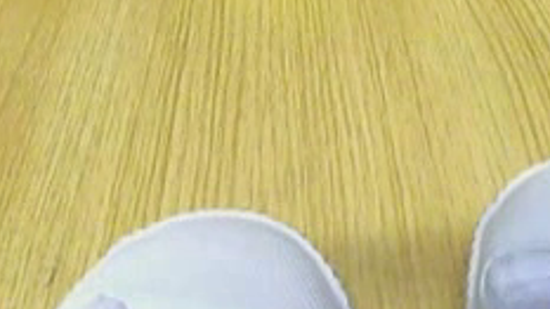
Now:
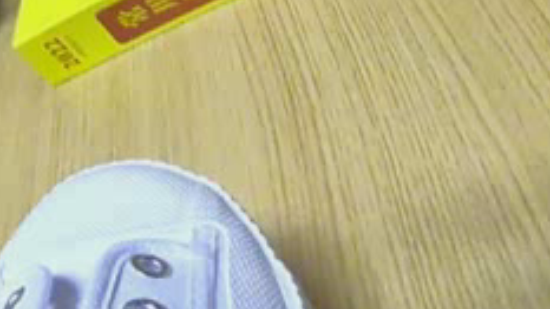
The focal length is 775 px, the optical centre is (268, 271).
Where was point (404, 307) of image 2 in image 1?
out of view
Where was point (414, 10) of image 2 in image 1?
out of view
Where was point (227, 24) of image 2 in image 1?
out of view
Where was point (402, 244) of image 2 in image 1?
out of view
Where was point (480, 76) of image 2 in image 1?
out of view
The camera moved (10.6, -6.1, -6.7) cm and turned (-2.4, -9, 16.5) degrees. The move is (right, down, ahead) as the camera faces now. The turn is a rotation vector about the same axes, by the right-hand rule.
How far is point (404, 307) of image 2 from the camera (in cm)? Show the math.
Same point in image 1: out of view, so can't triangulate
Estimated depth: about 26.5 cm
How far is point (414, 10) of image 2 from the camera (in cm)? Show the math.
Same point in image 1: out of view, so can't triangulate
Estimated depth: about 33.6 cm
